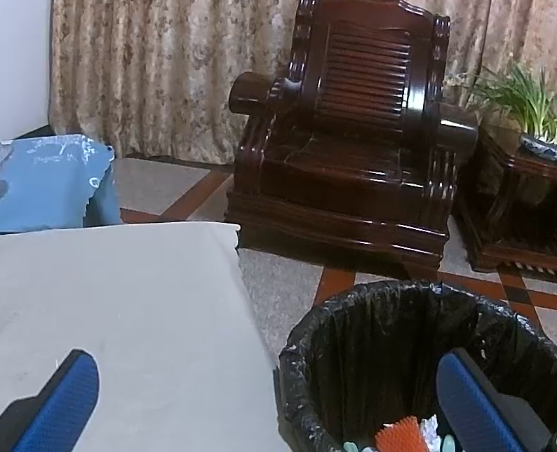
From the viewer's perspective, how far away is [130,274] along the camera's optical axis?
22.16 inches

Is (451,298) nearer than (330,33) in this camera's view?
Yes

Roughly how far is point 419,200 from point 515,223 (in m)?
0.71

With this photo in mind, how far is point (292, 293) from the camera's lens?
140.6cm

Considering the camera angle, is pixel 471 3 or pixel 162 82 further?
pixel 162 82

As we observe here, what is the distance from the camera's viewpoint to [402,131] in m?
1.84

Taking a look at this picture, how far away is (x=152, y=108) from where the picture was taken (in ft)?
7.70

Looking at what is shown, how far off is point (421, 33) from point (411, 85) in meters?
0.26

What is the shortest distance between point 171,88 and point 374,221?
4.791 ft

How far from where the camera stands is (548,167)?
55.03 inches

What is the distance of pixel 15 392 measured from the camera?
0.35m

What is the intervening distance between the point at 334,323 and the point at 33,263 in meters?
0.43

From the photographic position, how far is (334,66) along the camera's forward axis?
1866 mm

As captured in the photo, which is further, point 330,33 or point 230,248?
point 330,33

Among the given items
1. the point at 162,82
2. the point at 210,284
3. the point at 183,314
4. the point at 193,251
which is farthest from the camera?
the point at 162,82

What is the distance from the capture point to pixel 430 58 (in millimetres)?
1746

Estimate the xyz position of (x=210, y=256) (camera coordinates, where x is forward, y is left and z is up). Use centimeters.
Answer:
(62.4, 9.9, -4.5)

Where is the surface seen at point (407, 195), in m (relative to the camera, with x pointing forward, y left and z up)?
(1.395, -0.432, 0.104)

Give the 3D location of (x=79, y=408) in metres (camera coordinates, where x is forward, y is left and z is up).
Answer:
(0.098, 0.052, -0.048)

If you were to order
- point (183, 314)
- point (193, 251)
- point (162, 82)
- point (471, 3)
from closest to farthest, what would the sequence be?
point (183, 314) < point (193, 251) < point (471, 3) < point (162, 82)

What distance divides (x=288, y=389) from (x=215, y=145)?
2.14 meters

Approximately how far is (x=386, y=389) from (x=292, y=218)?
0.99 meters

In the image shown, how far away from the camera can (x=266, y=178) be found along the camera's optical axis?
4.898ft
